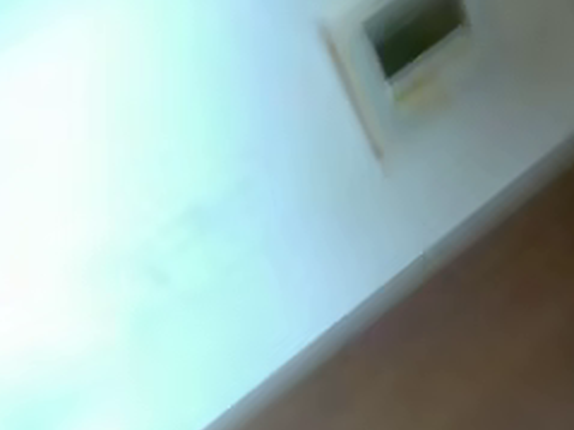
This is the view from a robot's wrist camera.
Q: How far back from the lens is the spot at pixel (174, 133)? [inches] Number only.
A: 21
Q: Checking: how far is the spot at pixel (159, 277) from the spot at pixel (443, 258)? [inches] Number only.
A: 10
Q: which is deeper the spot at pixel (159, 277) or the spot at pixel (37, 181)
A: spot at pixel (159, 277)
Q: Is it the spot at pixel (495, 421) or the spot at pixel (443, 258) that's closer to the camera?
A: spot at pixel (495, 421)
